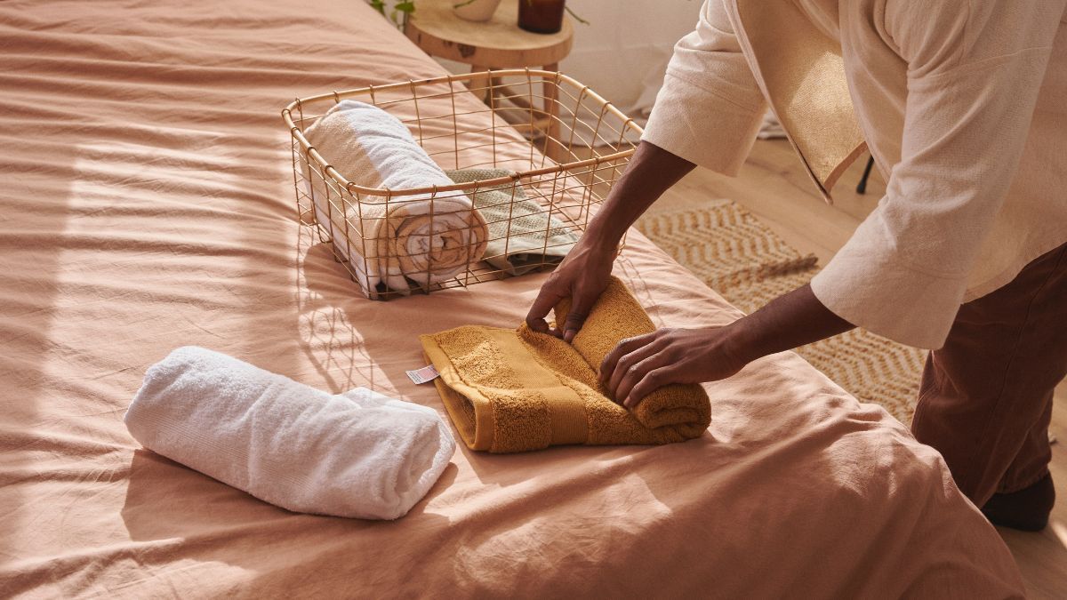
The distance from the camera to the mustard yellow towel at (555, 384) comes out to 1.68 m.
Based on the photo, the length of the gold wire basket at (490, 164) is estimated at 0.50 m.
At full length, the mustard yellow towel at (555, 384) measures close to 0.31 m.
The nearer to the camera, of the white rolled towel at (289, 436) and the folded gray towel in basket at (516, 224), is the white rolled towel.
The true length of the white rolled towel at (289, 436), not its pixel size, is 0.33 m.
